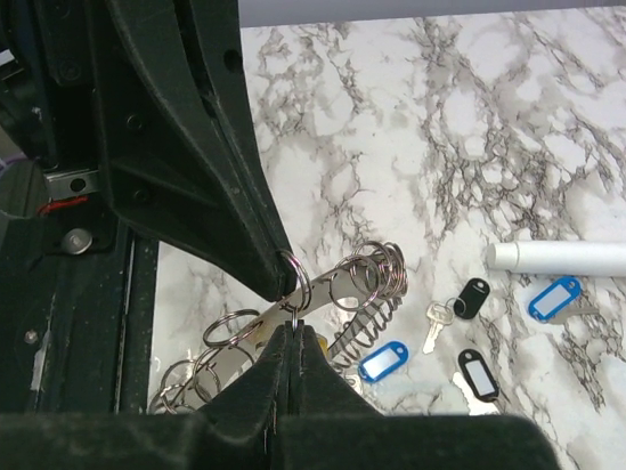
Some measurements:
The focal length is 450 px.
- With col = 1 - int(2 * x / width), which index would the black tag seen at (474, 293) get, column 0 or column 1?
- column 0
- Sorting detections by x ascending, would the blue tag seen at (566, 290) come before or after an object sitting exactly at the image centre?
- after
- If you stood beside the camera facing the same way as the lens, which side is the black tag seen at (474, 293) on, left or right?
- right
